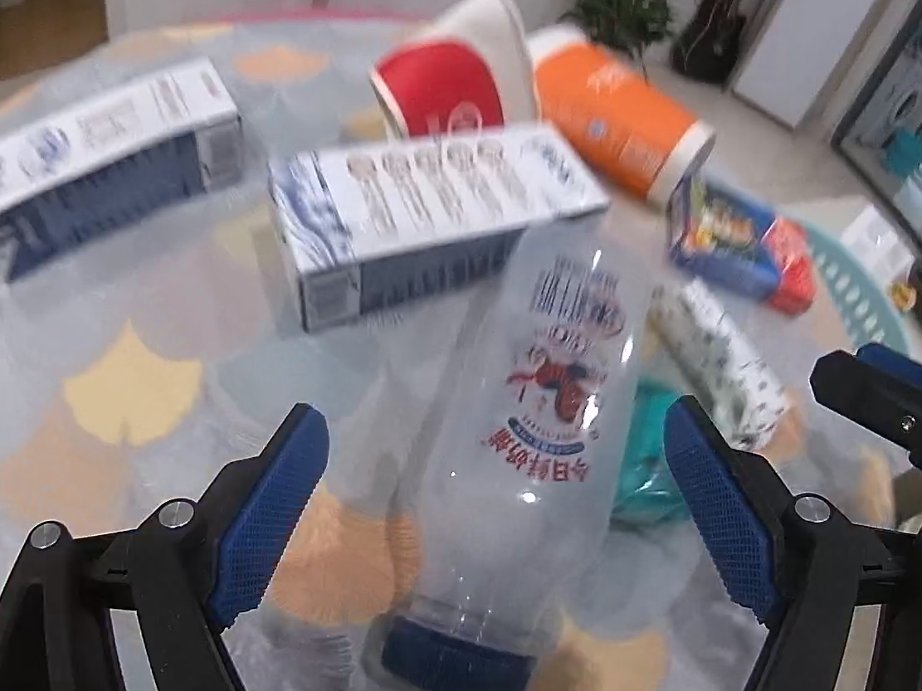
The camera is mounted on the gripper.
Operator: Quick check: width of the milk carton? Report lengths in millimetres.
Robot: 60 millimetres
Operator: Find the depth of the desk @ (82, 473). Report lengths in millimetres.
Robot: 114 millimetres
